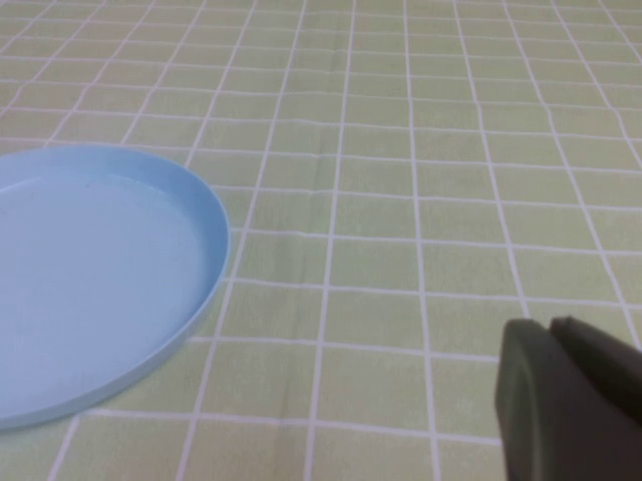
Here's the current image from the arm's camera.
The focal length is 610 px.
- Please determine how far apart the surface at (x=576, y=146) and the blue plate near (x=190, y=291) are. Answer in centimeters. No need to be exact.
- 28 centimeters.
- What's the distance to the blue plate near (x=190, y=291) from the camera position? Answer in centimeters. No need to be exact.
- 31 centimeters.
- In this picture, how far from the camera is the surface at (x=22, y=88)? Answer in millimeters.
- 478 millimeters.
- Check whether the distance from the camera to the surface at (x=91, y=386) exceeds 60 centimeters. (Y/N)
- N.
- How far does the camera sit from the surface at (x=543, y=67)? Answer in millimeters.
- 510 millimeters.
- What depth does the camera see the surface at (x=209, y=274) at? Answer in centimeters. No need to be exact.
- 32 centimeters.
